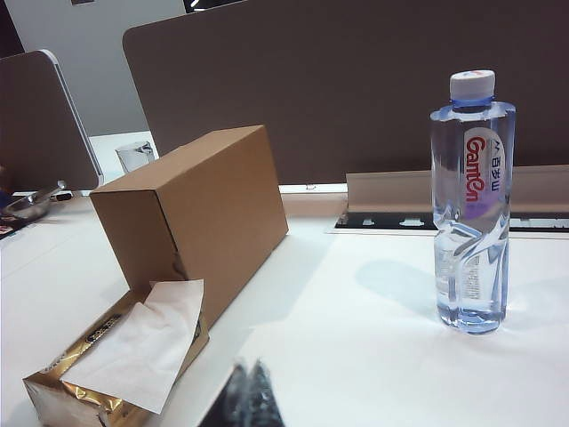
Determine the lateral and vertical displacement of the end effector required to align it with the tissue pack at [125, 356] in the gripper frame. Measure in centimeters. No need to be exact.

left: 14, down: 21

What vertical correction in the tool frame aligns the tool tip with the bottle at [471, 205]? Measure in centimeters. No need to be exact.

down: 8

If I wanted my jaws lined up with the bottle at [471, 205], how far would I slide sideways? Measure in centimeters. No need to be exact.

right: 15

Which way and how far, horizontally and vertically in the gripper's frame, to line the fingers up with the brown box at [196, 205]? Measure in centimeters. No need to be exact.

left: 10, down: 14

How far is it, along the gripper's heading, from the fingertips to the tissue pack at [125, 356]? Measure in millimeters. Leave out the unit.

171

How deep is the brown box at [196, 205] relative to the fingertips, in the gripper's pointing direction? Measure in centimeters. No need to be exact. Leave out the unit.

31

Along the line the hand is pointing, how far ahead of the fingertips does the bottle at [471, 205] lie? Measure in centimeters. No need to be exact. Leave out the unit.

22

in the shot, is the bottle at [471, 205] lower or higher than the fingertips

higher

